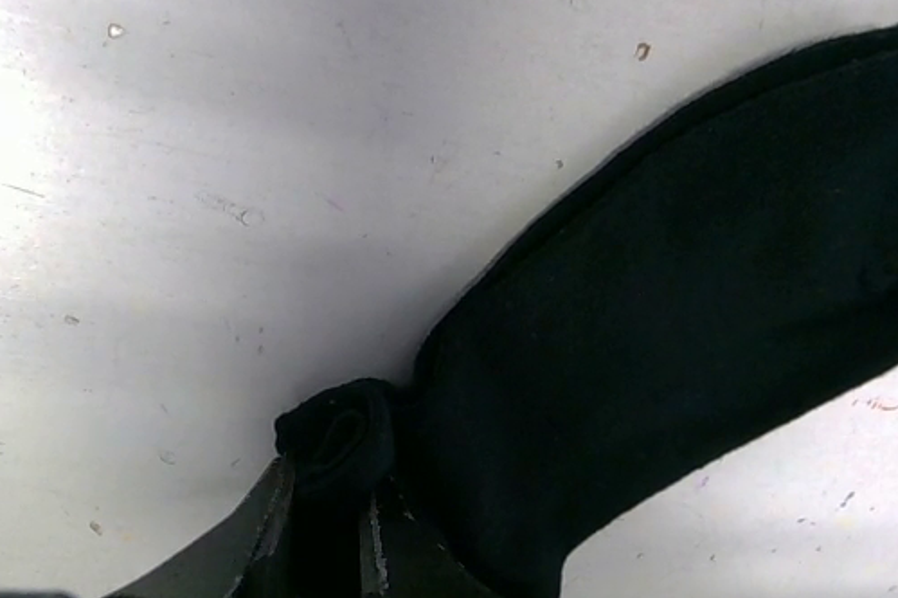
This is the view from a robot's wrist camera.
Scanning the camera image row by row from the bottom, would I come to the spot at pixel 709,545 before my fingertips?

Yes.

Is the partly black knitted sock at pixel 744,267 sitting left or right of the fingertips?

It's right for the partly black knitted sock at pixel 744,267.

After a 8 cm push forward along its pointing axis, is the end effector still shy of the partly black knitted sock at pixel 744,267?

No.

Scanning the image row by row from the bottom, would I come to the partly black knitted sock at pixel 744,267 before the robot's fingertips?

No.

